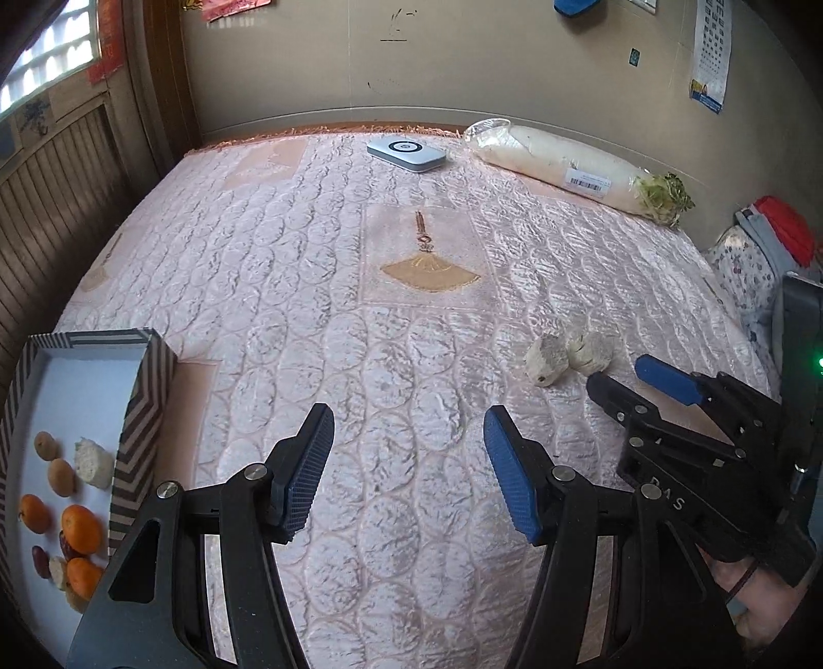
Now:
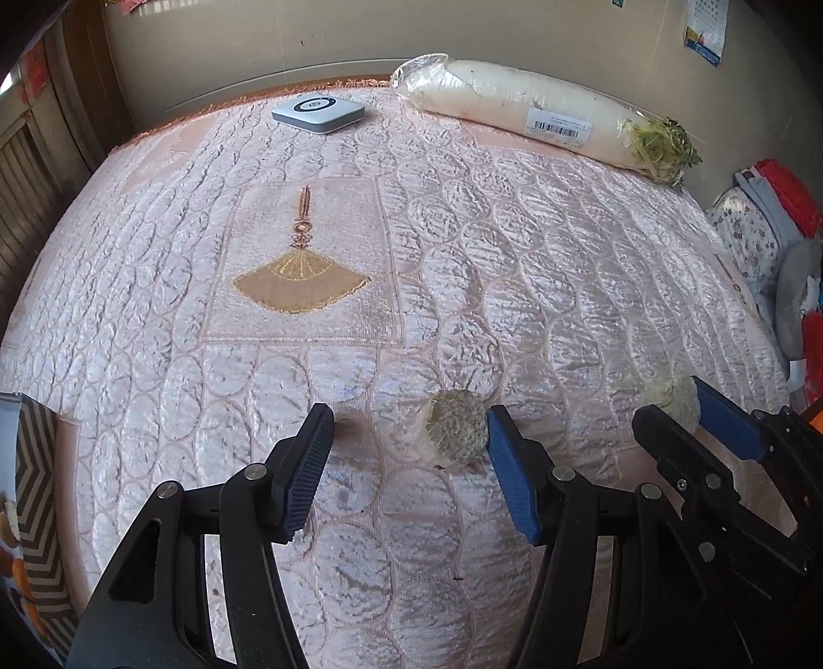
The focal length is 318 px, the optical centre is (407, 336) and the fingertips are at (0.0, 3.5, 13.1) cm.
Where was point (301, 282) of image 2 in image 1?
[434, 273]
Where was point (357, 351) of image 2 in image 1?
[480, 316]
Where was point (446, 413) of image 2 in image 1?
[548, 345]
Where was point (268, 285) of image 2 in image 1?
[410, 273]
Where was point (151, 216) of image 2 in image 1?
[273, 212]
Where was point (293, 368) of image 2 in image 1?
[440, 323]
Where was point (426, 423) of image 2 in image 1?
[538, 349]
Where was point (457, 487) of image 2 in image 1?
[548, 396]
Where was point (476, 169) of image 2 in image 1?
[532, 212]
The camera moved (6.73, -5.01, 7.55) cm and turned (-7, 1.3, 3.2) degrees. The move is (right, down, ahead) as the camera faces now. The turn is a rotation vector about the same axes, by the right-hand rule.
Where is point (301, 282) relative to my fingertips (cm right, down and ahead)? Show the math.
Same point in image 1: (434, 273)
Lens distortion: small
Corrected for the turn = (434, 273) rotated by (7, -1.3, -3.2) degrees = (423, 230)
Parallax in x = 423 - 301 = 122 px
Pixels from centre = 423 - 407 = 16 px
Depth = (focal length * move right - pixels from centre * move ahead) / parallax = (318 * 6.73 - 16 * 7.55) / 122 = (2140.14 - 120.8) / 122 = 2019.34 / 122 = 16.6 cm
Right of the camera ~ -5.8 cm
Down from the camera ~ -3.0 cm
From the fingertips = (right, down, depth) - fingertips = (-5.8, -3.0, 16.6) - (0.0, 3.5, 13.1) = (-5.8, -6.5, 3.5) cm
Between the fingers? no
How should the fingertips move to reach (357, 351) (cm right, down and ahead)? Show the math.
Same point in image 1: (480, 316)
Lens distortion: small
Corrected for the turn = (480, 316) rotated by (7, -1.3, -3.2) degrees = (471, 273)
Parallax in x = 471 - 357 = 114 px
Pixels from centre = 471 - 407 = 64 px
Depth = (focal length * move right - pixels from centre * move ahead) / parallax = (318 * 6.73 - 64 * 7.55) / 114 = (2140.14 - 483.2) / 114 = 1656.94 / 114 = 14.5 cm
Right of the camera = (x - centre x) * depth / focal length = (357 - 407) * 14.5 / 318 = -2.3 cm
Down from the camera = (y - centre y) * depth / focal length = (351 - 336) * 14.5 / 318 = 0.7 cm
From the fingertips = (right, down, depth) - fingertips = (-2.3, 0.7, 14.5) - (0.0, 3.5, 13.1) = (-2.3, -2.8, 1.4) cm
Between the fingers? no
